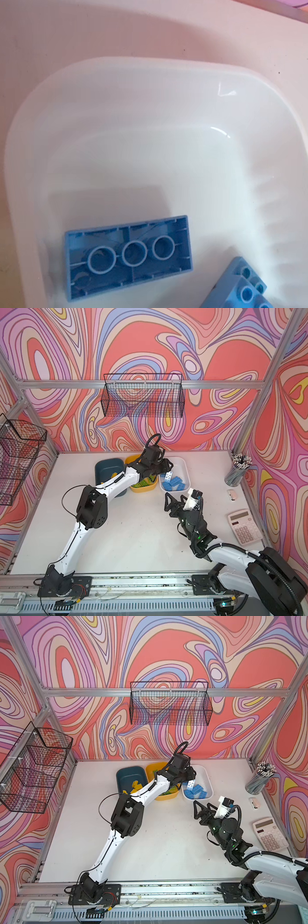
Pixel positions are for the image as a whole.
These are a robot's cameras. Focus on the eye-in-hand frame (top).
Of the surface at 21,170 and the surface at 243,88, the one nearer the lens is the surface at 21,170.
From the viewpoint of this photo, the surface at 225,31 is 27.3 cm away.
The real-world distance between the surface at 259,30 and the surface at 243,88 is approximately 13.6 cm.
From the look of it, the surface at 245,304 is 18.2 cm from the camera.
The camera's distance to the surface at 259,30 comes out to 29.0 cm.
